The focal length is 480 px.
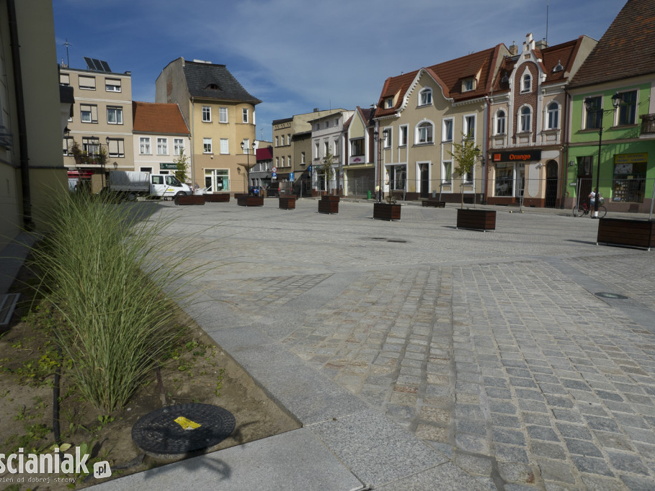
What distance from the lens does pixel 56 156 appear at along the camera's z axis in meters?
12.4

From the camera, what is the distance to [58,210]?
562 cm

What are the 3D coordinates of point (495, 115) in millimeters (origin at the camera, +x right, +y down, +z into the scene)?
(12247, -9488, 35278)

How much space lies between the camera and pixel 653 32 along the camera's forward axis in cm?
2757

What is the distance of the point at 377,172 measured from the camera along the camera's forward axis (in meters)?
45.6

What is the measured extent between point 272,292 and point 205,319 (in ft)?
4.93

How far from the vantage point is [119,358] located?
307 cm

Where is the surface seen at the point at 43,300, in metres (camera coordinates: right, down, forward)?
(-2.97, 0.58, 5.05)

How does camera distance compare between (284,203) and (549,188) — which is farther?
(549,188)

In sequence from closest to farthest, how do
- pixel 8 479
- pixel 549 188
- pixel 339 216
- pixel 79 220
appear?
pixel 8 479
pixel 79 220
pixel 339 216
pixel 549 188

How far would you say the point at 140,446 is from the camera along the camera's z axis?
8.37 ft

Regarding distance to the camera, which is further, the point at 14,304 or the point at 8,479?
the point at 14,304

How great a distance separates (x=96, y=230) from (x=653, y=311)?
6.22 meters

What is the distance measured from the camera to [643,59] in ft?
88.8

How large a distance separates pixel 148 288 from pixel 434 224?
15668 mm

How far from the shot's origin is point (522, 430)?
2.88 m

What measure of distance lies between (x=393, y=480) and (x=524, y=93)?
35487 mm

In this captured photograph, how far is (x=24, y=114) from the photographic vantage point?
1187 cm

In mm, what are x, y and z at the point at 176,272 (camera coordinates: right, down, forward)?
(-1319, 236, 4208)

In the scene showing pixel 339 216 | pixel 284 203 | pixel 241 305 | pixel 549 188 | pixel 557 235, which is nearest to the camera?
pixel 241 305

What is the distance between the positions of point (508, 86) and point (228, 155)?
30.3m

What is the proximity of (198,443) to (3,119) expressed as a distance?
10582mm
